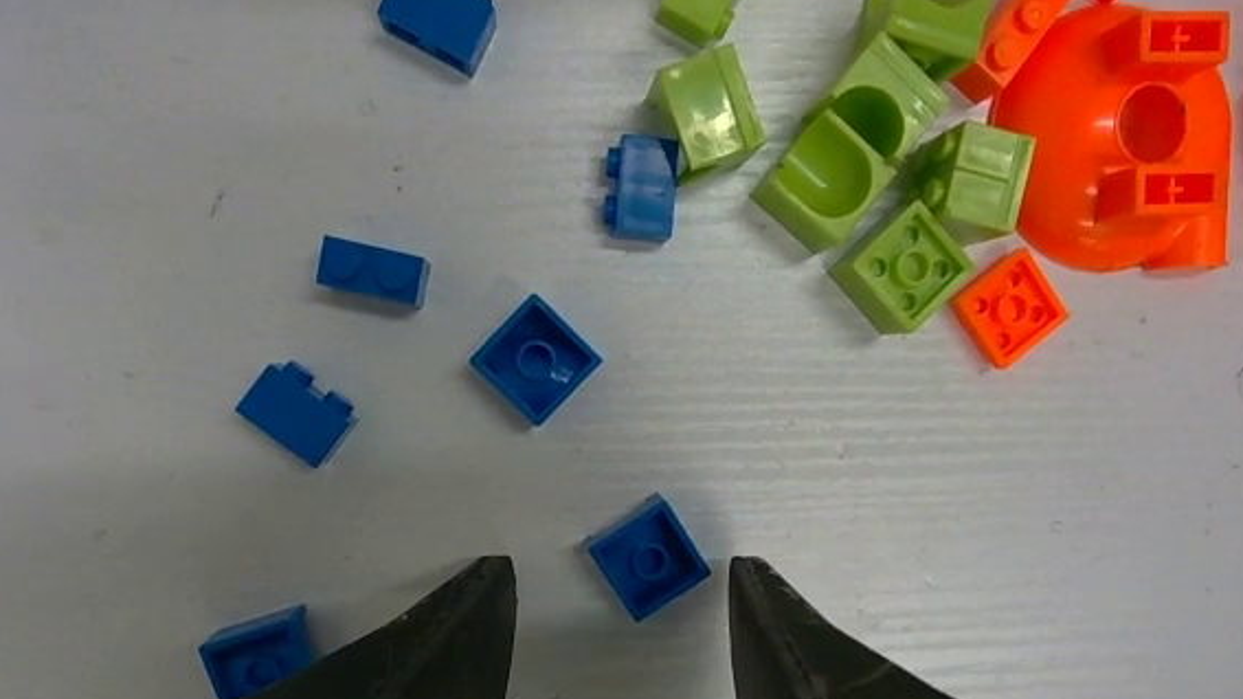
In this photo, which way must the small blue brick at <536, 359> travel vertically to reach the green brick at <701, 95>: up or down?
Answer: Up
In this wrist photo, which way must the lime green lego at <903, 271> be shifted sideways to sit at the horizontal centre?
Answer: Left
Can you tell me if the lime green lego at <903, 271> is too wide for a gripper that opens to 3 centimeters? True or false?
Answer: False
